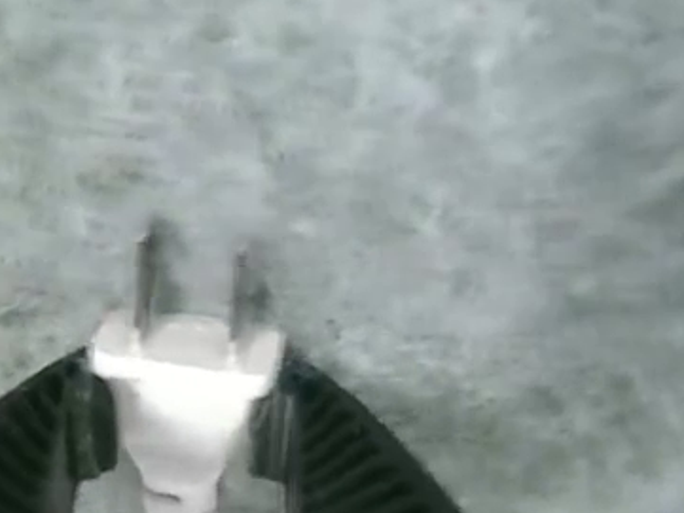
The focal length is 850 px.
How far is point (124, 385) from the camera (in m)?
0.11
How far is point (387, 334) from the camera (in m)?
0.12
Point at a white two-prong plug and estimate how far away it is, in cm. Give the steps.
Pixel: (186, 377)
Edges: (97, 374), (245, 427)
Size in pixels = √((245 - 97)² + (427 - 374)²) = 157 px
Real size ≈ 2.1 cm
Depth = focal length · real size / size in pixels = 850 · 2.1 / 157 = 11.4 cm
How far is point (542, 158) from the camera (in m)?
0.10
